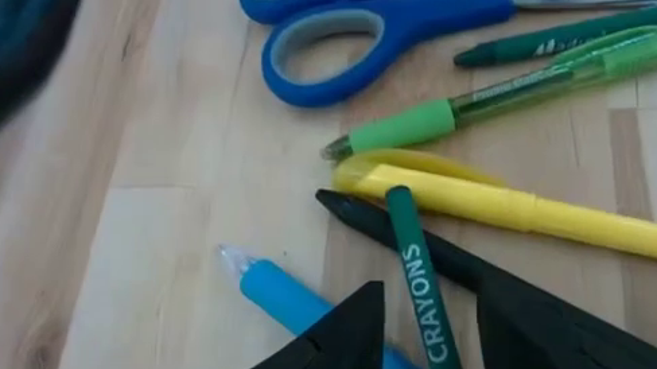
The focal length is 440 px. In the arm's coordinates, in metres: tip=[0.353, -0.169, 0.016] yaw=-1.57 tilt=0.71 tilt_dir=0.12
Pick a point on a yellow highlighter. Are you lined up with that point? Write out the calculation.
Yellow highlighter: at (454, 191)
Spot straight below the gripper: (433, 301)
Gap right in the picture: about 0.007 m
Gap up in the picture: about 0.035 m
Picture right, in the arm's axes = (cos(yaw), sin(yaw)) = (cos(-1.57), sin(-1.57)) = (0.001, -1.000)
Picture up, in the arm's axes = (-sin(yaw), cos(yaw)) = (1.000, 0.001)
Move = gap right * picture right + gap up * picture up = 0.007 * (0.001, -1.000) + 0.035 * (1.000, 0.001) = (0.035, -0.007) m
New position = tip + move = (0.353, -0.169) + (0.035, -0.007) = (0.388, -0.176) m
Length of the move = sqrt(0.035^2 + (-0.007)^2) = 0.036 m
Lined up (within 0.02 m)? 0.036 >= 0.02, so no
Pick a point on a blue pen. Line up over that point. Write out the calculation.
Blue pen: at (296, 307)
Spot straight below the gripper: (433, 301)
Gap right in the picture: about -0.038 m
Gap up in the picture: about 0.000 m
Picture right, in the arm's axes = (cos(yaw), sin(yaw)) = (cos(-1.57), sin(-1.57)) = (0.001, -1.000)
Picture up, in the arm's axes = (-sin(yaw), cos(yaw)) = (1.000, 0.001)
Move = gap right * picture right + gap up * picture up = -0.038 * (0.001, -1.000) + 0.000 * (1.000, 0.001) = (0.000, 0.038) m
New position = tip + move = (0.353, -0.169) + (0.000, 0.038) = (0.353, -0.131) m
Length of the move = sqrt(0.000^2 + 0.038^2) = 0.038 m
Lined up before the move (within 0.02 m)? 0.038 >= 0.02, so no
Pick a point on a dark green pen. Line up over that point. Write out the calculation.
Dark green pen: at (544, 43)
Spot straight below the gripper: (433, 301)
Gap right in the picture: about 0.040 m
Gap up in the picture: about 0.087 m
Picture right, in the arm's axes = (cos(yaw), sin(yaw)) = (cos(-1.57), sin(-1.57)) = (0.001, -1.000)
Picture up, in the arm's axes = (-sin(yaw), cos(yaw)) = (1.000, 0.001)
Move = gap right * picture right + gap up * picture up = 0.040 * (0.001, -1.000) + 0.087 * (1.000, 0.001) = (0.087, -0.040) m
New position = tip + move = (0.353, -0.169) + (0.087, -0.040) = (0.440, -0.209) m
Length of the move = sqrt(0.087^2 + (-0.040)^2) = 0.096 m
Lined up before the move (within 0.02 m)? 0.096 >= 0.02, so no
